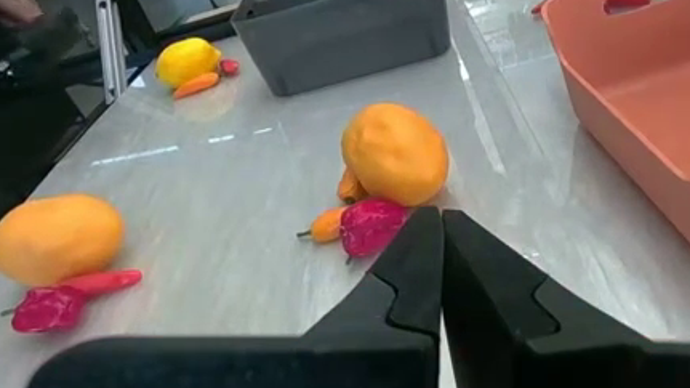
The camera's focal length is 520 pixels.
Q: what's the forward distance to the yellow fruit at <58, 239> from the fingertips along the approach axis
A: 173 mm
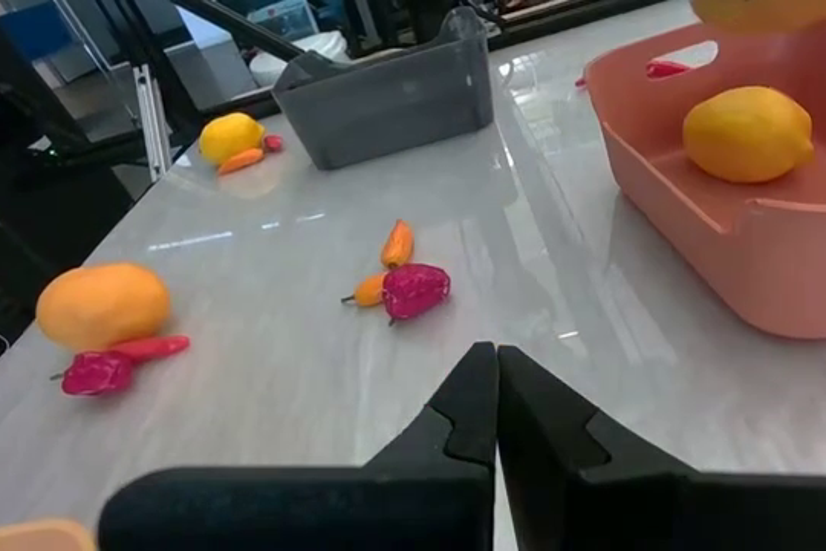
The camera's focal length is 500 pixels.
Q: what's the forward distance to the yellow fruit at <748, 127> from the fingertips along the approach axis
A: 190 mm
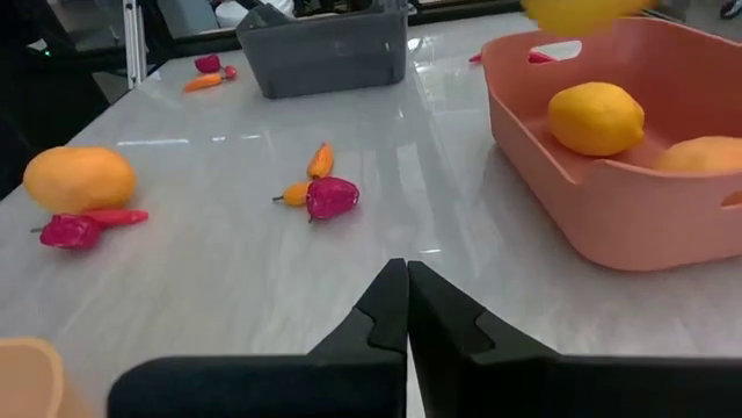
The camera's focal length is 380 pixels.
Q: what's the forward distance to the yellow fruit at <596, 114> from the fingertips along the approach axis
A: 187 mm
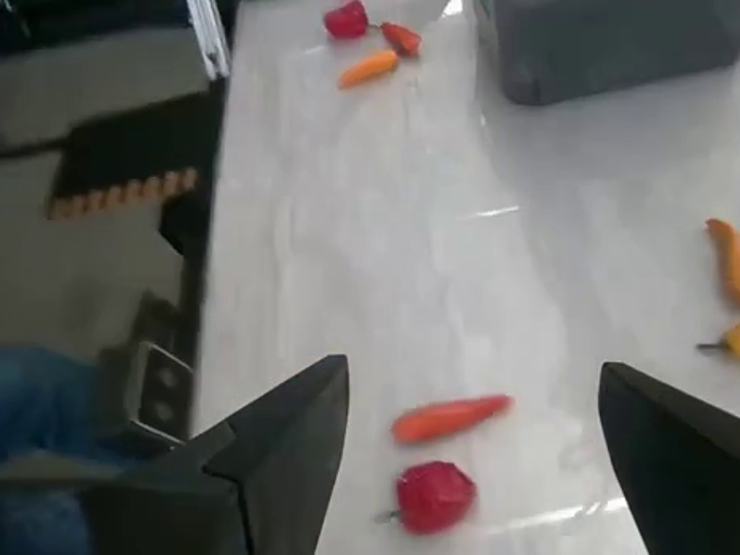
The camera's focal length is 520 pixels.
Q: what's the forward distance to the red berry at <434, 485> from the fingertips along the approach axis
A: 83 mm
